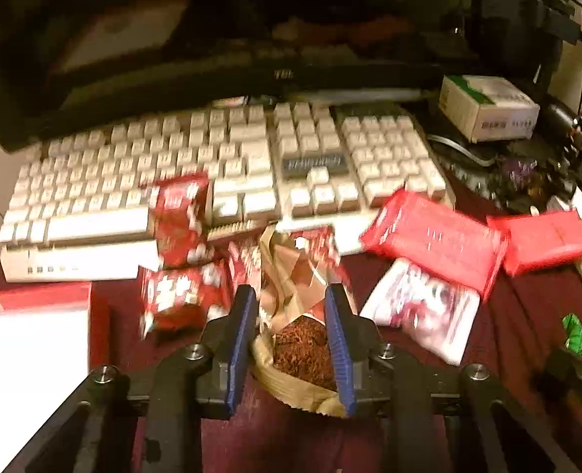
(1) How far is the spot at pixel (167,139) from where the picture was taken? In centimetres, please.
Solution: around 25.7 cm
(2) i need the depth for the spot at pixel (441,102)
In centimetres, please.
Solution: around 29.3 cm
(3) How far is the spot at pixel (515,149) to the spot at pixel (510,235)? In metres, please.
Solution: around 0.120 m
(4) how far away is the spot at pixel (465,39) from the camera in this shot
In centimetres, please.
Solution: around 24.2 cm
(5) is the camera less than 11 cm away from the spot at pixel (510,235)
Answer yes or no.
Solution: no
